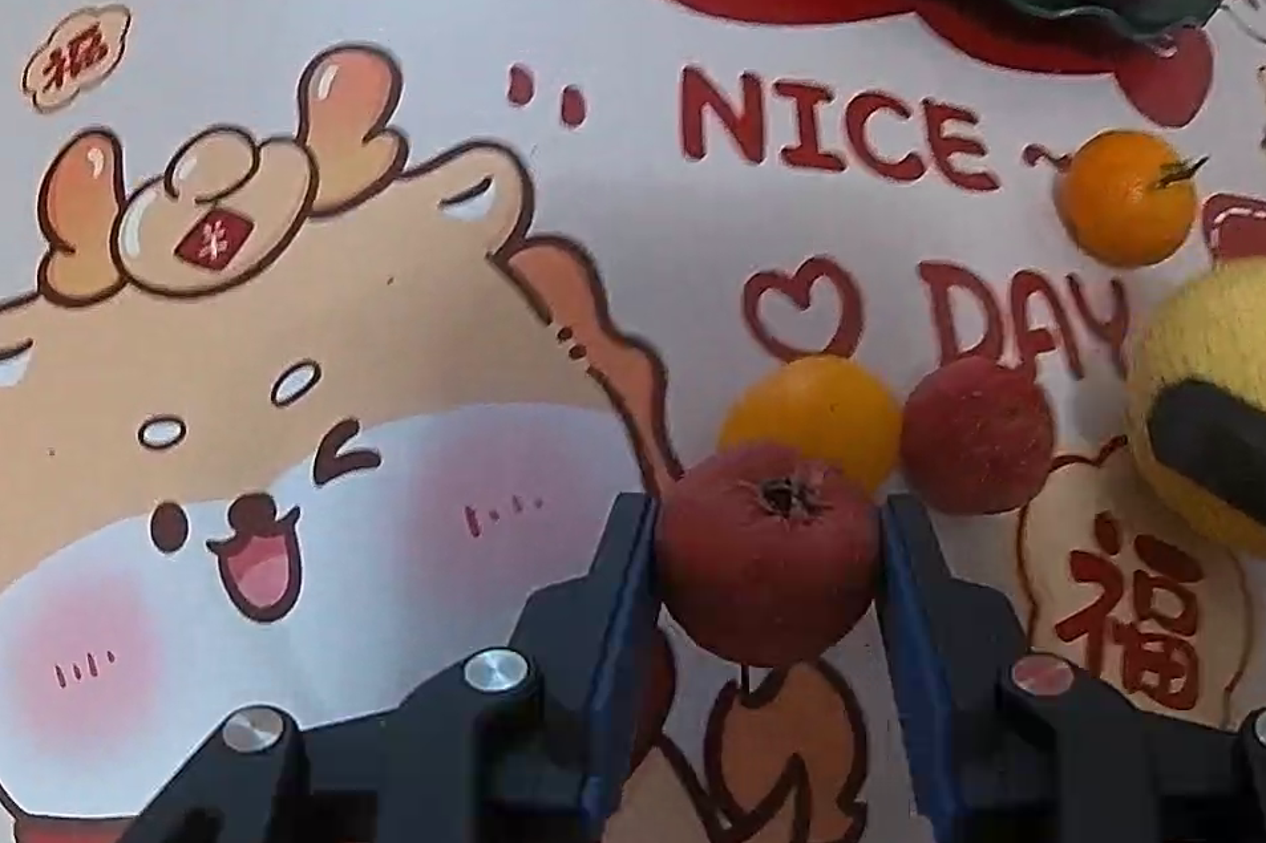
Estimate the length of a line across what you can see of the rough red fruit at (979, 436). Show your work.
Physical span ≈ 3.3 cm
Endpoints: (979, 356), (979, 515)
Apparent span = 515 − 356 = 159 px
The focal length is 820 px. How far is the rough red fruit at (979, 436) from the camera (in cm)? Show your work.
Distance = focal length × physical span / apparent span = 820 × 3.3 / 159 = 17.0 cm
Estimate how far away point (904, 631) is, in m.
0.10
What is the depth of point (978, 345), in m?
0.20
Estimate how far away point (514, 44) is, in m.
0.20
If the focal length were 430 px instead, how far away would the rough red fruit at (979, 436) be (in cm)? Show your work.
Distance = focal length × physical span / apparent span = 430 × 3.3 / 159 = 8.9 cm
